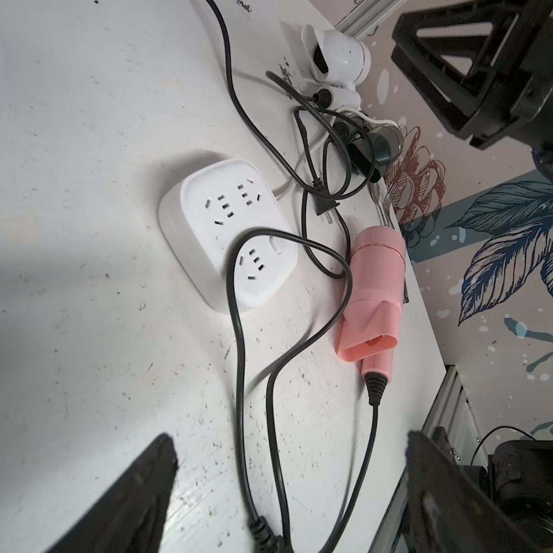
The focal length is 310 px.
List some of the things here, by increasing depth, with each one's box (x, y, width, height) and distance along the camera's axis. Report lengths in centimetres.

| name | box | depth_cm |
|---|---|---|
| white power strip | [159, 159, 139, 154] | 19.8 |
| pink hair dryer | [337, 226, 69, 179] | 30.3 |
| black power cord | [293, 107, 83, 172] | 37.3 |
| white security camera | [301, 25, 70, 64] | 44.5 |

